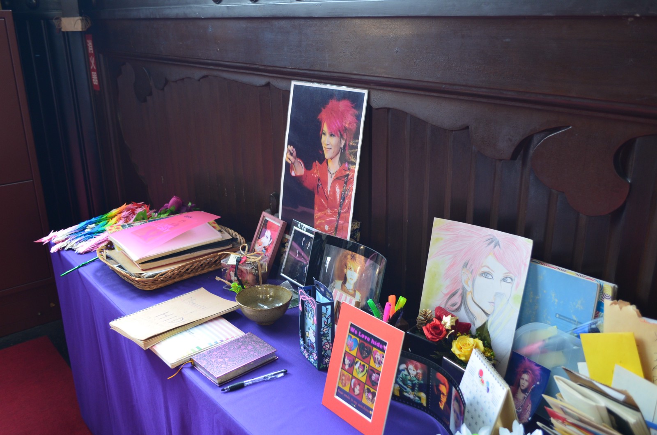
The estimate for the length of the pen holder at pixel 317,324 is 0.2 m.
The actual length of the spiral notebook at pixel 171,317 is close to 0.3 m.
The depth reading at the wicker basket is 1.8 m.
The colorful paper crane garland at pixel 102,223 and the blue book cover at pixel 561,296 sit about 1.4 m from each other.
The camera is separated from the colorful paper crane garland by 2.2 m.
